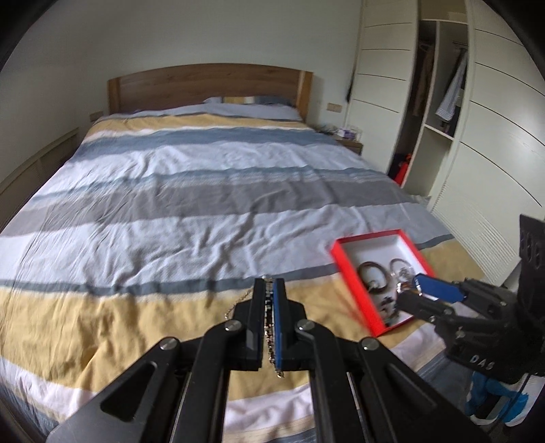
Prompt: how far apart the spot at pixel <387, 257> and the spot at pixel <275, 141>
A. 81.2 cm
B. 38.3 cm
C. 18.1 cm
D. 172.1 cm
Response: A. 81.2 cm

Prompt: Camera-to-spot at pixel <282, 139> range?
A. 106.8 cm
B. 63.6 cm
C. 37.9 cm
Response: A. 106.8 cm

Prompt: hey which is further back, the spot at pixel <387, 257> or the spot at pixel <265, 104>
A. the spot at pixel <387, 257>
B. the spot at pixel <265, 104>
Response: B. the spot at pixel <265, 104>

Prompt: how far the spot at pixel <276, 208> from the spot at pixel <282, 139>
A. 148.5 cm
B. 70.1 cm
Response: B. 70.1 cm

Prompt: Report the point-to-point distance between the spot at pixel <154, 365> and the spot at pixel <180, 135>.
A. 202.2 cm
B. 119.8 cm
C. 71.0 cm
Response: B. 119.8 cm

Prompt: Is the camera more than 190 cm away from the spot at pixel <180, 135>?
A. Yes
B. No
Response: B. No

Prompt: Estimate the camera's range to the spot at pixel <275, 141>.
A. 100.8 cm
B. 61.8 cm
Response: A. 100.8 cm

